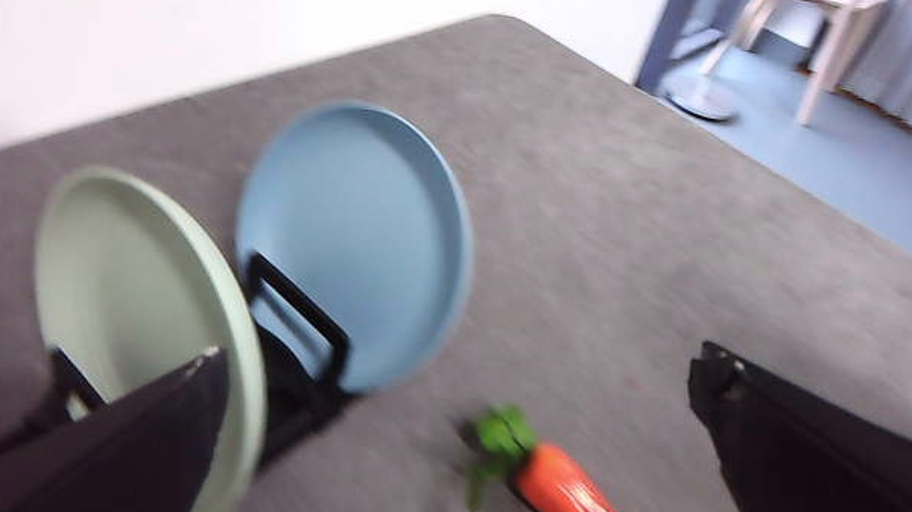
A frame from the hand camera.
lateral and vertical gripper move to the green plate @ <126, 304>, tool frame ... Left 211 mm, then down 124 mm.
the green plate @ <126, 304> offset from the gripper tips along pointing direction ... 282 mm.
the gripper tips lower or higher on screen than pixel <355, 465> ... Higher.
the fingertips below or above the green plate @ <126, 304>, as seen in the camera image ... Below.
